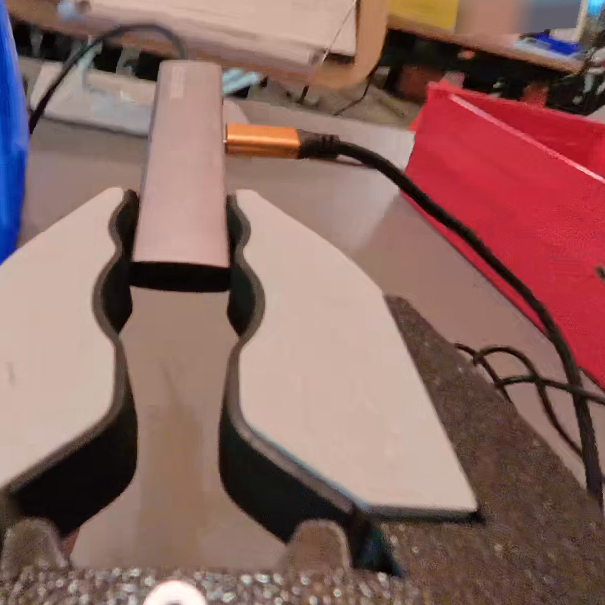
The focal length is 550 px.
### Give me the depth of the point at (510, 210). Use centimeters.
43 cm

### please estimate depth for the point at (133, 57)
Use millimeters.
855 mm

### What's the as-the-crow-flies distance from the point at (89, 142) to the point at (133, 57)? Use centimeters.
53 cm

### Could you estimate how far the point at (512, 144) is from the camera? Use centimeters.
42 cm

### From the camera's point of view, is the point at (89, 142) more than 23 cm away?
yes

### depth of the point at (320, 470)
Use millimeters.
70 mm

